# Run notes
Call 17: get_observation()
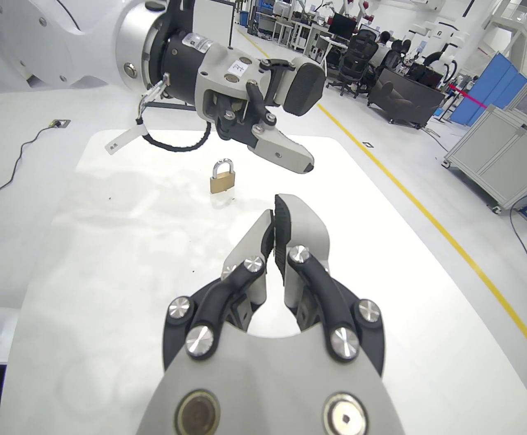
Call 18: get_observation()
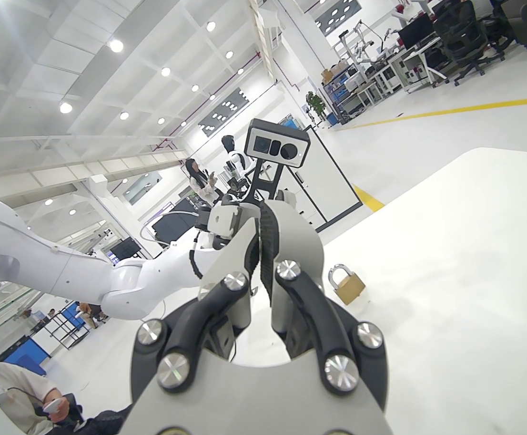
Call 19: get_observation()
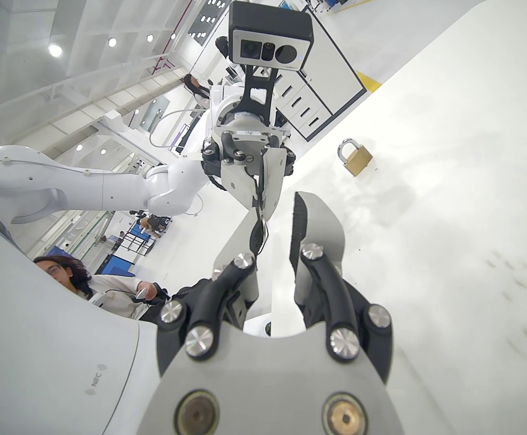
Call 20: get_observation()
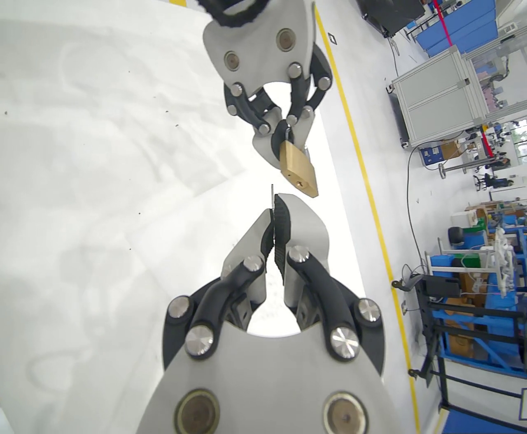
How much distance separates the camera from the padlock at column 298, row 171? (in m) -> 0.157 meters or so.
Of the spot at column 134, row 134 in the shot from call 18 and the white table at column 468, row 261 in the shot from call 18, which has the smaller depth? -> The white table at column 468, row 261 in the shot from call 18.
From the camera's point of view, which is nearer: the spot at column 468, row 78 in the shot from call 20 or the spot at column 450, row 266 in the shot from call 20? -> The spot at column 468, row 78 in the shot from call 20 is nearer the lens.
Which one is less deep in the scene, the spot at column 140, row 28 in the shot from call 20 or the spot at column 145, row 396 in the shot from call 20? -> It looks like the spot at column 145, row 396 in the shot from call 20 is nearer.
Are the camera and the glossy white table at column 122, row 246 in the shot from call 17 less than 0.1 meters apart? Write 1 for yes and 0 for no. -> 0
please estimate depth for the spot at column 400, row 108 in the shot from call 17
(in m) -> Roughly 3.019 meters.
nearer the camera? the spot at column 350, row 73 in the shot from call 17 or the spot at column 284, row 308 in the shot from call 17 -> It looks like the spot at column 284, row 308 in the shot from call 17 is nearer.
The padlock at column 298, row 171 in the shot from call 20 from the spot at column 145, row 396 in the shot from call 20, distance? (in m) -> Close to 0.322 meters.
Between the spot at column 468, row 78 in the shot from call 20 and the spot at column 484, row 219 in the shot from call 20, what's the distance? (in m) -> Looks like 3.301 meters.
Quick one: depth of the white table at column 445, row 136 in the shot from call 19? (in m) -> It's 0.254 meters away.
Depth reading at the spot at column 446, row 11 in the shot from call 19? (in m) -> Estimated at 1.513 meters.
